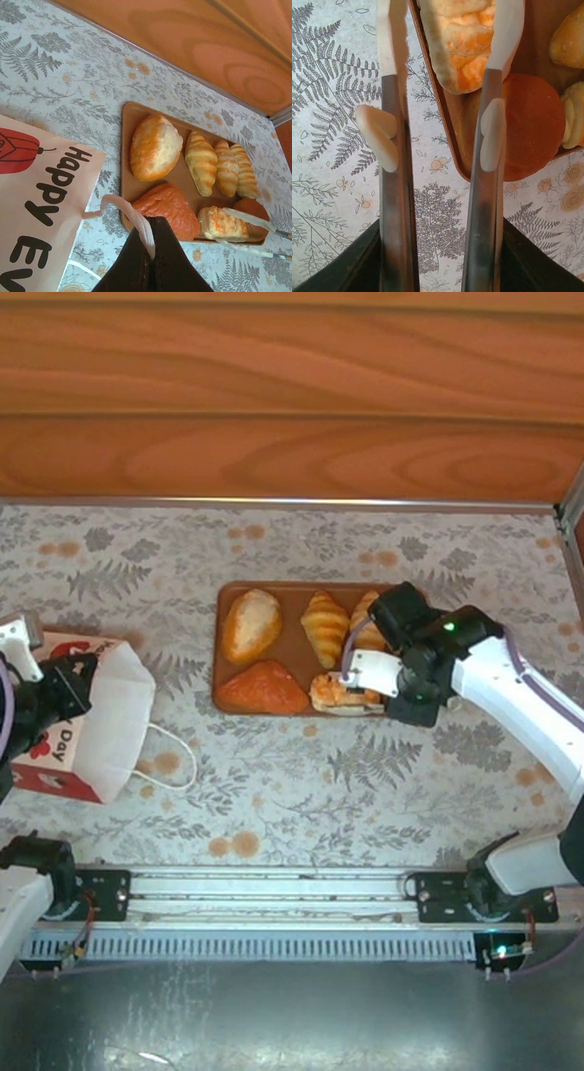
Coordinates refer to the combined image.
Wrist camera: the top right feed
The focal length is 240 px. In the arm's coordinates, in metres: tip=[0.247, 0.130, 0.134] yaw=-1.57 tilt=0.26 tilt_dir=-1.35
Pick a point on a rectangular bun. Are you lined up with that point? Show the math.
Rectangular bun: pixel (460, 48)
Spot straight below the gripper: (439, 227)
Error right in the image ≈ 0.035 m
Error up in the image ≈ 0.065 m
Image right, in the arm's axes = (cos(yaw), sin(yaw)) = (cos(-1.57), sin(-1.57)) = (0.001, -1.000)
Image up, in the arm's axes = (-sin(yaw), cos(yaw)) = (1.000, 0.001)
Move = error right * image right + error up * image up = 0.035 * (0.001, -1.000) + 0.065 * (1.000, 0.001) = (0.065, -0.035) m
New position = tip + move = (0.247, 0.130) + (0.065, -0.035) = (0.312, 0.095) m
Length of the move = sqrt(0.065^2 + (-0.035)^2) = 0.074 m
Lined up (within 0.02 m)? 0.074 >= 0.02, so no
